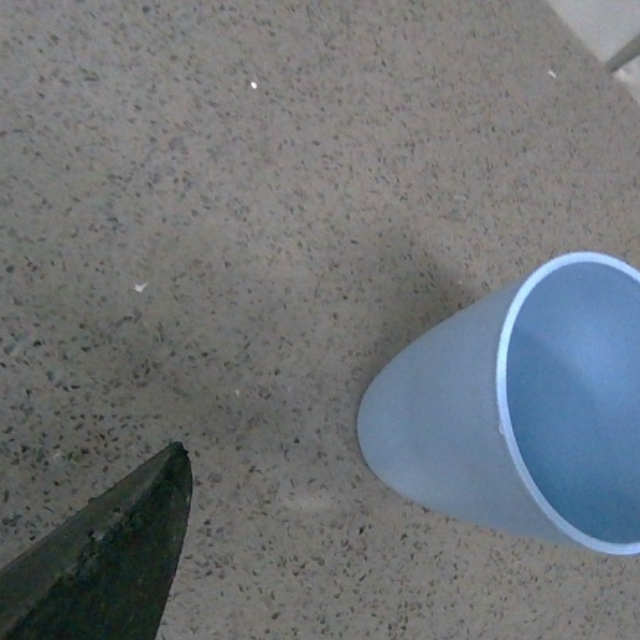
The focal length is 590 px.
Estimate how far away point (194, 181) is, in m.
0.220
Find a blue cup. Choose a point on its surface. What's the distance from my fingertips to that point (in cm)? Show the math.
Where the fingertips would meet: at (436, 467), depth ≈ 10.2 cm
Blue cup: at (593, 439), depth ≈ 19.2 cm
Ahead = object depth - fingertip depth = 19.2 - 10.2 = 9.0 cm
Right of the fingertips ≈ 6.1 cm
Down from the fingertips ≈ 0.7 cm
Distance = √(ahead² + right² + down²) = √(9.0² + 6.1² + 0.7²) = 10.9 cm
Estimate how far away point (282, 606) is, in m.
0.204
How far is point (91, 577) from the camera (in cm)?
7.2
